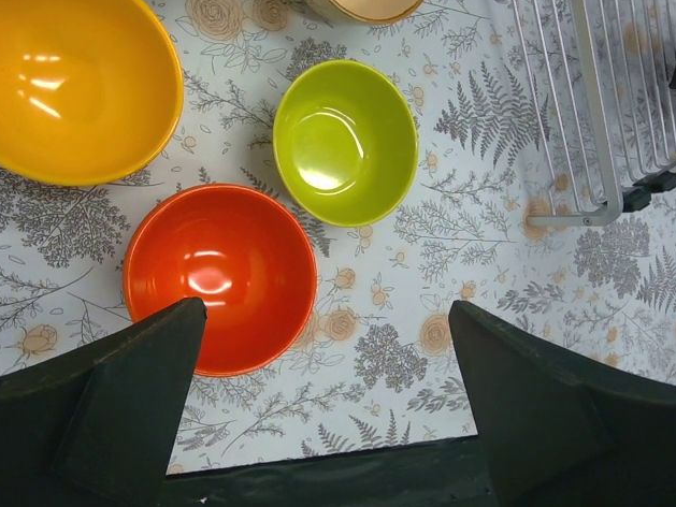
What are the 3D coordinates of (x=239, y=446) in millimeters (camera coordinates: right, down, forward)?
(-77, 151, 325)

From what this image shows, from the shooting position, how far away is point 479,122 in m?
0.408

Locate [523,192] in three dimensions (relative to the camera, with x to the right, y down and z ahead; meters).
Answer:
(0.195, -0.063, 0.444)

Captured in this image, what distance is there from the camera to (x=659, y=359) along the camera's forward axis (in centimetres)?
59.5

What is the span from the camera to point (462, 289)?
1.365 feet

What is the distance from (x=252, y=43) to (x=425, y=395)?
340 millimetres

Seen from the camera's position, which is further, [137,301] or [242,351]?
[242,351]

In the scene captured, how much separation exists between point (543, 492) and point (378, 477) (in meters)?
0.342

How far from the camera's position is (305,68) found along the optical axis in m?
0.324

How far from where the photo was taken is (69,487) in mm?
73

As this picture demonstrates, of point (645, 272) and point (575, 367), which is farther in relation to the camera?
point (645, 272)

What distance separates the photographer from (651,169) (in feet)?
1.788

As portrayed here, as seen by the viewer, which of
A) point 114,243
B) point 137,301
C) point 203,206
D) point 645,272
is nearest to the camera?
point 137,301

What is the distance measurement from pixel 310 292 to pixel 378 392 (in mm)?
161

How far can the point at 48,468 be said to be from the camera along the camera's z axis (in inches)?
2.66

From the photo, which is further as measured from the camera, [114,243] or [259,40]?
[259,40]

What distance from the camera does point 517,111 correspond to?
16.90 inches

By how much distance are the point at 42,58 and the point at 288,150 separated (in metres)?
0.156

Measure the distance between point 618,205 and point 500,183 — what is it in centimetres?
10.5

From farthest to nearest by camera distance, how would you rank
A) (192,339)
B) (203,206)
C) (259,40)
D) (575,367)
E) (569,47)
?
(569,47), (259,40), (203,206), (192,339), (575,367)

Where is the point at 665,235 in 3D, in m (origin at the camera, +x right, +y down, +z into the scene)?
(0.446, -0.024, 0.575)

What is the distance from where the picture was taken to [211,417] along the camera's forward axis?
12.34 inches

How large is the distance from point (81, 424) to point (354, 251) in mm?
289
